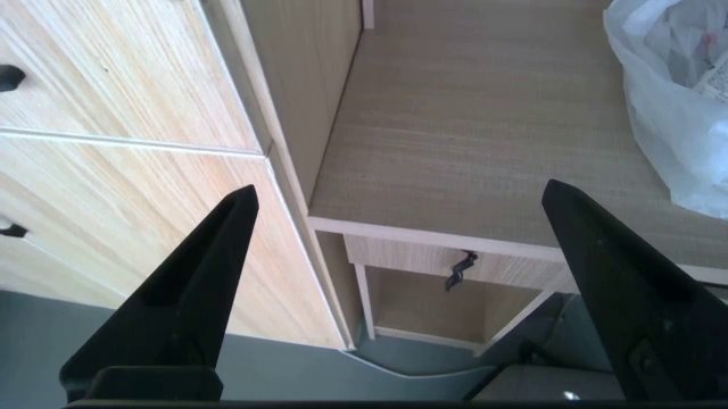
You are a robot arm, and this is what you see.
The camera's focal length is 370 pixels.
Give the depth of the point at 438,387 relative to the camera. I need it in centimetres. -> 92.7
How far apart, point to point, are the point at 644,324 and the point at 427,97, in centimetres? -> 41.8
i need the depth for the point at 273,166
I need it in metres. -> 0.298
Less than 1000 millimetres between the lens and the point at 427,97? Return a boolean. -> True
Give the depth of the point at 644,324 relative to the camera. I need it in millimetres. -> 85
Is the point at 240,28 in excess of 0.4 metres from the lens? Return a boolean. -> False
